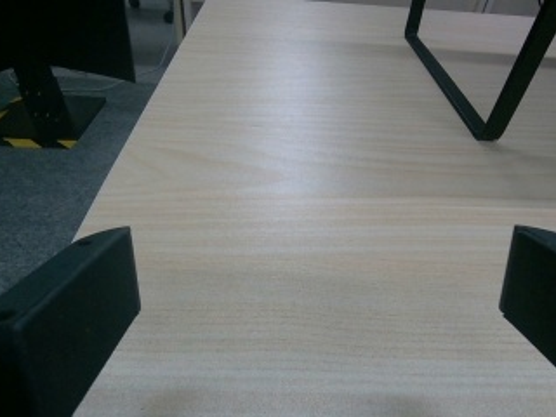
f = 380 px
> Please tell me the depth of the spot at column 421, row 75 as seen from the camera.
37.5 cm
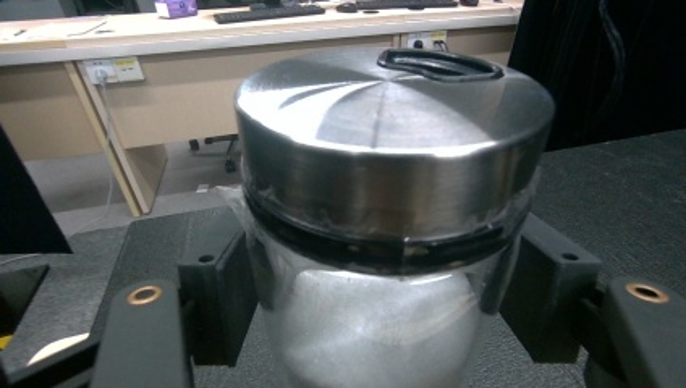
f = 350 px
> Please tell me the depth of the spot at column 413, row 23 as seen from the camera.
135.5 cm
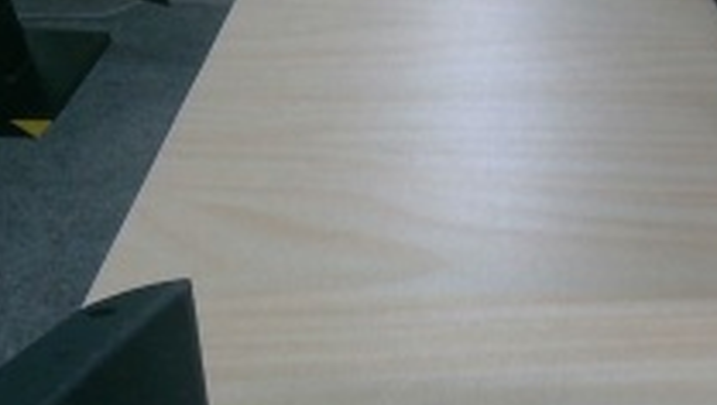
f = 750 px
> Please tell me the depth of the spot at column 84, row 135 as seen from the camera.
131.8 cm
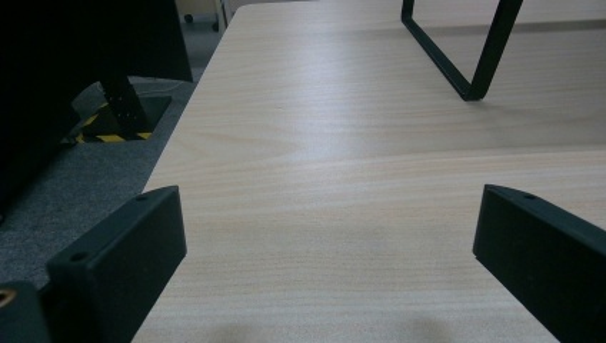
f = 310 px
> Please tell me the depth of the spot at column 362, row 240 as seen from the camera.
16.7 cm
